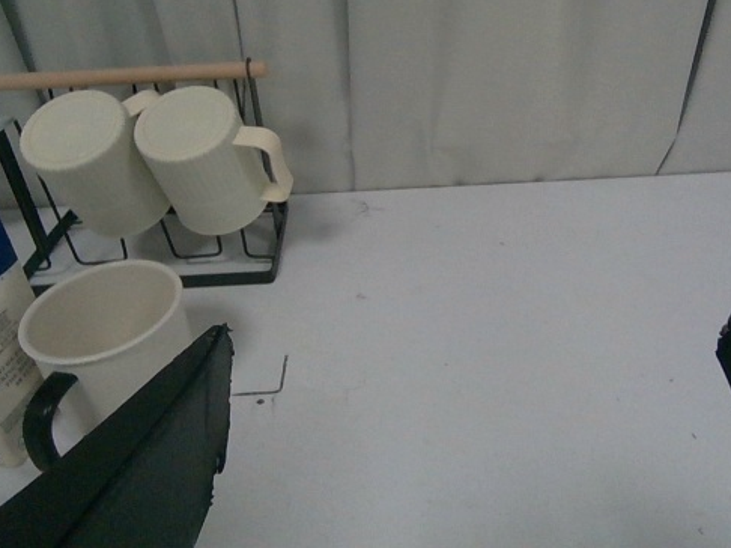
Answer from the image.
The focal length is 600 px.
Which vertical direction in the image is the cup from the small white mug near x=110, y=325? Choose up or down.
[A] down
[B] up
[B]
Based on the image, is the cup more than 50 mm across?
[A] Yes
[B] No
[A]
